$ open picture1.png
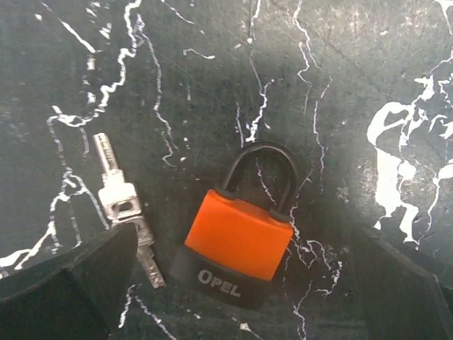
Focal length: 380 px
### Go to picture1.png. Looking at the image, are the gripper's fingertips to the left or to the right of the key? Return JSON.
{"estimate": "right"}

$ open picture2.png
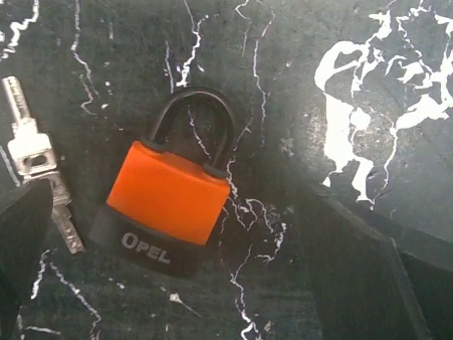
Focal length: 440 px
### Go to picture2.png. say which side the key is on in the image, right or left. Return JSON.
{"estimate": "left"}

